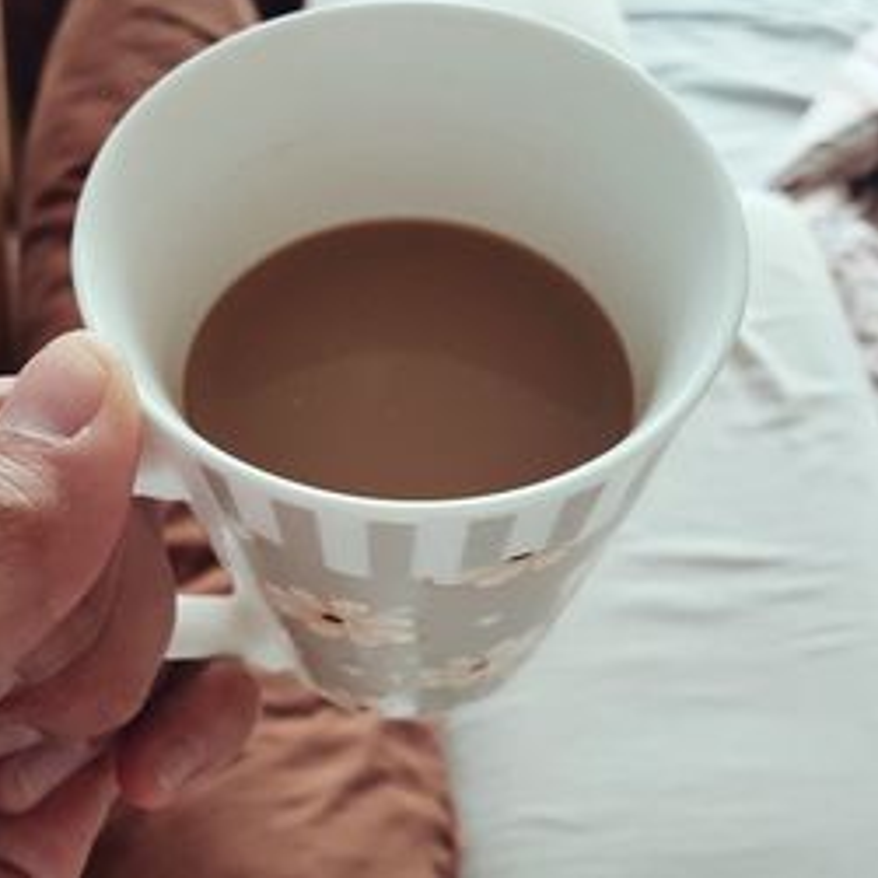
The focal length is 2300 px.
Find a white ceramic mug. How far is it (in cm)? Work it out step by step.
Position in the image: (404, 159)
Endpoints: (355, 704), (445, 5)
Span in the image = √((445 - 355)² + (704 - 5)²) = 705 px
True span ≈ 10.0 cm
Distance = focal length × true span / span in the image = 2300 × 10.0 / 705 = 32.6 cm
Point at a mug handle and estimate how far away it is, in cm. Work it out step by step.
Position in the image: (211, 610)
Endpoints: (141, 445), (260, 669)
Span in the image = √((260 - 141)² + (669 - 445)²) = 254 px
True span ≈ 3.9 cm
Distance = focal length × true span / span in the image = 2300 × 3.9 / 254 = 35.3 cm
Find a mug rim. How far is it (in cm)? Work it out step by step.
Position in the image: (442, 505)
Endpoints: (71, 253), (743, 288)
Span in the image = √((743 - 71)² + (288 - 253)²) = 673 px
True span ≈ 8.4 cm
Distance = focal length × true span / span in the image = 2300 × 8.4 / 673 = 28.7 cm
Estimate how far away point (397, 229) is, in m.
0.36
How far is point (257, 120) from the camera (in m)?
0.33
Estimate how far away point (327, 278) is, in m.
0.36
